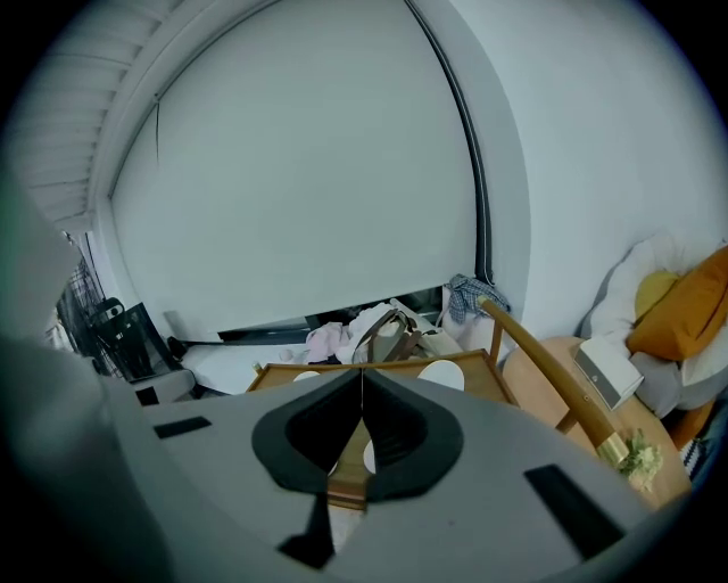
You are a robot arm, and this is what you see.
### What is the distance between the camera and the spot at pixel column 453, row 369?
Approximately 333 mm

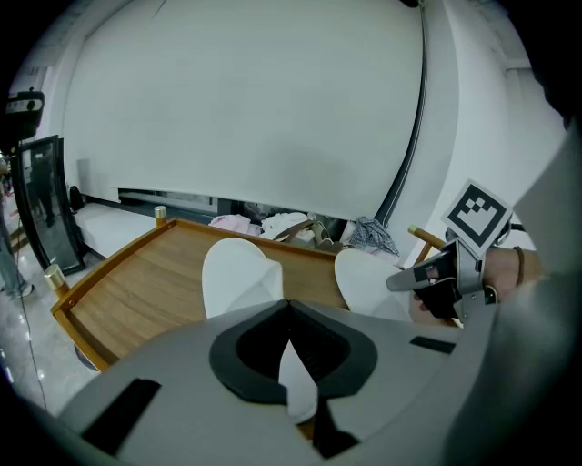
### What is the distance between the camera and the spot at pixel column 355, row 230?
Approximately 689 mm

